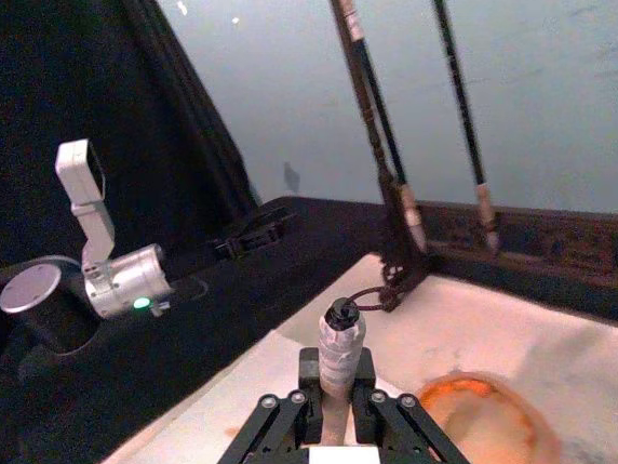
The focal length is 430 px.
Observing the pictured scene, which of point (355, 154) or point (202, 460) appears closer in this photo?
point (202, 460)

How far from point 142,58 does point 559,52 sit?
85.0 centimetres

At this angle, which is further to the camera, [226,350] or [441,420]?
[226,350]

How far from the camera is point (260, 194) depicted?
109.5 centimetres

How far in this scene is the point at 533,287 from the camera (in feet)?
1.334

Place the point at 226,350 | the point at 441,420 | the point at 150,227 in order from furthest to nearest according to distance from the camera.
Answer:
the point at 150,227 > the point at 226,350 > the point at 441,420

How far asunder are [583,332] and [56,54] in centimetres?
99.3

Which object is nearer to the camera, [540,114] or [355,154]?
[540,114]

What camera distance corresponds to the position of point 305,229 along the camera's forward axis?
2.473 ft

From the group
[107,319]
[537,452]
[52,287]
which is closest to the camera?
[537,452]

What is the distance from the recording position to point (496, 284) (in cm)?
43.2

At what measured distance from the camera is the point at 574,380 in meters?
0.307

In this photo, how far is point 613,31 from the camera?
1.183 ft

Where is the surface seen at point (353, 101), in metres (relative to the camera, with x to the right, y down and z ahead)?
(0.069, -0.202, 0.651)

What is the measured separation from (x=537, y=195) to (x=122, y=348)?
0.603 m

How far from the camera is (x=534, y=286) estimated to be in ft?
1.338

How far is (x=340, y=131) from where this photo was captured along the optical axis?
2.349 feet

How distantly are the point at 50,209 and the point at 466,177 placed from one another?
0.792 m

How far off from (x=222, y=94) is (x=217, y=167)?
0.177m

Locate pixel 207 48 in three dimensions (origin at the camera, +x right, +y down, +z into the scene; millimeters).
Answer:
(-214, -390, 896)

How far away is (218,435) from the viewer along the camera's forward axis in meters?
0.396

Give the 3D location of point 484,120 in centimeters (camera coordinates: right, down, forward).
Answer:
(20.9, -13.3, 50.0)

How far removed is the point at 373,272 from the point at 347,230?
15.1cm
